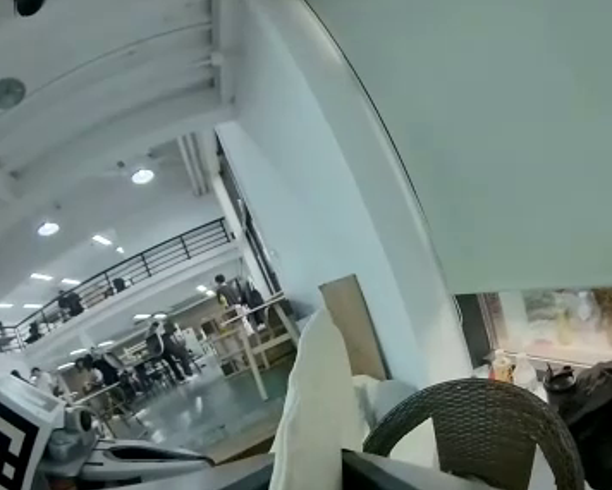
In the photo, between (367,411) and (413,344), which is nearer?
(413,344)

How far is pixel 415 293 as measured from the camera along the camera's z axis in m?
0.964

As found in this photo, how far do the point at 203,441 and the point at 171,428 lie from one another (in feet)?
2.463

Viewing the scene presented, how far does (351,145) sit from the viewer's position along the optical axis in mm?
1057

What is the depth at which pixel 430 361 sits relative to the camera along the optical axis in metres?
0.913

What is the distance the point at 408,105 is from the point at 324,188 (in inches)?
20.77

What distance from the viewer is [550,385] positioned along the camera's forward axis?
44.0cm

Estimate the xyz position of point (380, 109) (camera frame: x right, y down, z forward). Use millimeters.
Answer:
(302, -587, 1076)

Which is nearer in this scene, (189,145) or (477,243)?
(477,243)

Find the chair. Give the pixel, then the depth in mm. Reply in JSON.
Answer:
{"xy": [485, 422], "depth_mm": 434}

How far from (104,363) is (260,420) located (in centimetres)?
400.2

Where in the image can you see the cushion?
(310, 427)

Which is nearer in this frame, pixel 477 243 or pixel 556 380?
pixel 556 380

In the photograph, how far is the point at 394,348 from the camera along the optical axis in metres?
1.123

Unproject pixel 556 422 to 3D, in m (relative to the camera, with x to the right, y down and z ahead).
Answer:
(0.468, 0.290, 0.277)

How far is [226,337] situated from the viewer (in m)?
3.356

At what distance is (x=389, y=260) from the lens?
0.971 meters

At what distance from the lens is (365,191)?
1018mm

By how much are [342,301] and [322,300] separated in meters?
0.408
